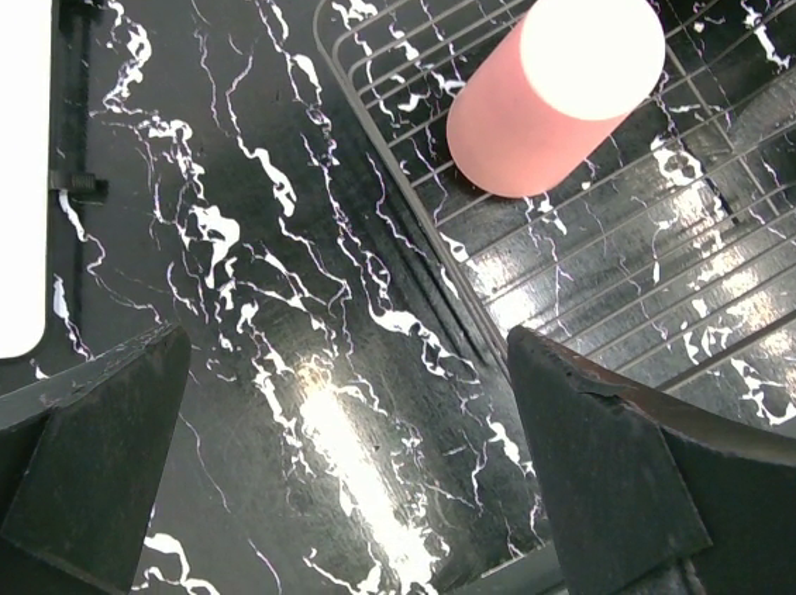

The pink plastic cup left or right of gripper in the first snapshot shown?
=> right
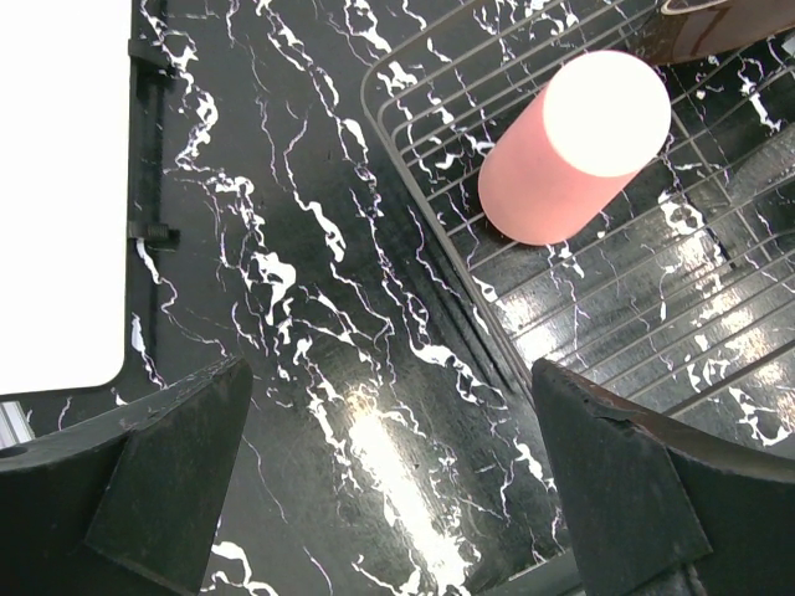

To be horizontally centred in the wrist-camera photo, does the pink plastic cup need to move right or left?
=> left
